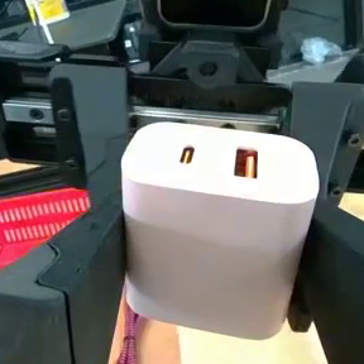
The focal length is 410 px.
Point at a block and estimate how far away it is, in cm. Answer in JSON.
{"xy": [218, 224], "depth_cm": 8.6}
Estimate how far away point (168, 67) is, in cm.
16.7
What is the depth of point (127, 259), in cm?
9.4
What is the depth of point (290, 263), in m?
0.088
